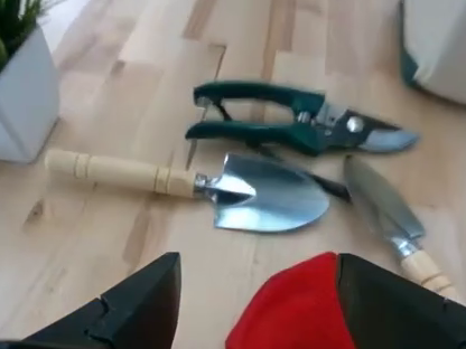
**Question:** Say how far the tool tip is from the trowel near [235, 192]. No need to be exact. Reply in plain English.
**Answer:** The gap between the jaw tips and the trowel near [235, 192] is about 0.12 m.

**Question:** What's the horizontal offset of the green-handled shears near [306, 138] from the tool tip in this view? No need to be exact. Reply in plain English.
**Answer:** For the fingers to line up with the green-handled shears near [306, 138], the hand should shift 0.04 m right.

**Question:** How far forward must the end effector still travel before its fingertips come level with the green-handled shears near [306, 138]? No need to be exact. Reply in plain English.
**Answer:** Only counting the approach direction, the green-handled shears near [306, 138] are forward of the fingertip plane by 0.15 m.

**Question:** Gripper pointing at the red glove near [301, 335] with under 0.03 m of offset from its axis?
**Answer:** No

**Question:** How much more must the gripper move forward for its fingers to be level with the red glove near [301, 335]? No need to be exact. Reply in plain English.
**Answer:** The fingertips would come level with the red glove near [301, 335] after a forward move of 0.03 m.

